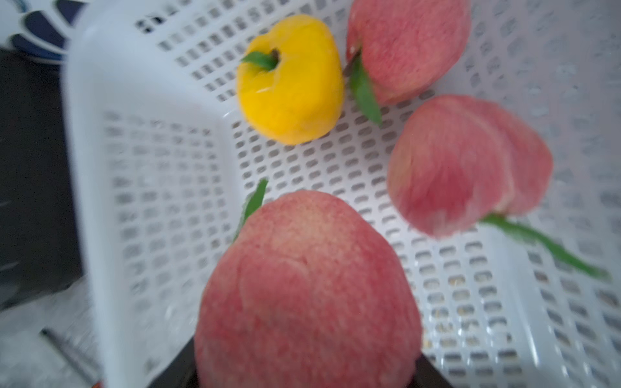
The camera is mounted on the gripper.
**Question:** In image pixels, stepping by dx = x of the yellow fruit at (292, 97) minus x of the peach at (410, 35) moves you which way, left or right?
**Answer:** left

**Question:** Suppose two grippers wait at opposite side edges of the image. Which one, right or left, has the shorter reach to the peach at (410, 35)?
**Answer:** right

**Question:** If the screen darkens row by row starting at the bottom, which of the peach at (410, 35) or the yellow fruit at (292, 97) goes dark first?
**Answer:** the yellow fruit

